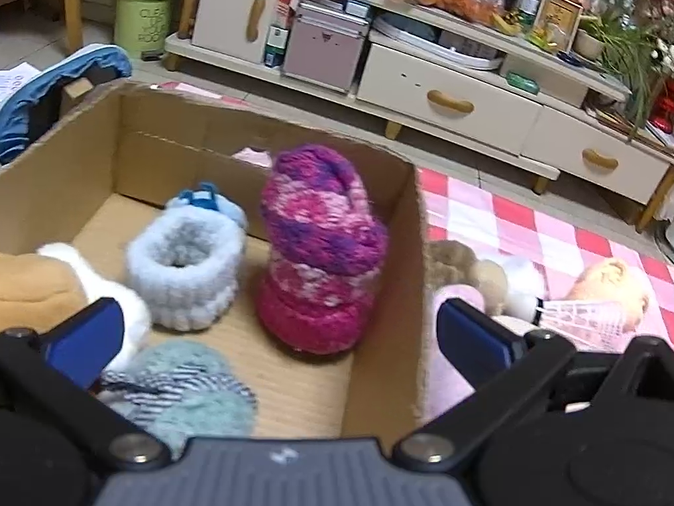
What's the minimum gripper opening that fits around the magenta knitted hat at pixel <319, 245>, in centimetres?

approx. 6.3 centimetres

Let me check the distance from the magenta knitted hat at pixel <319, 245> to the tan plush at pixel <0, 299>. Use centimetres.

approx. 15.6 centimetres

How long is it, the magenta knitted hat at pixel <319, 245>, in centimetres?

approx. 11.9 centimetres

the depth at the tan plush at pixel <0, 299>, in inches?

approx. 6.3 inches

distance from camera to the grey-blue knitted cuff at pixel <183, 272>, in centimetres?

approx. 26.3 centimetres

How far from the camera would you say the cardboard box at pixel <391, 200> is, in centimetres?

approx. 31.6 centimetres

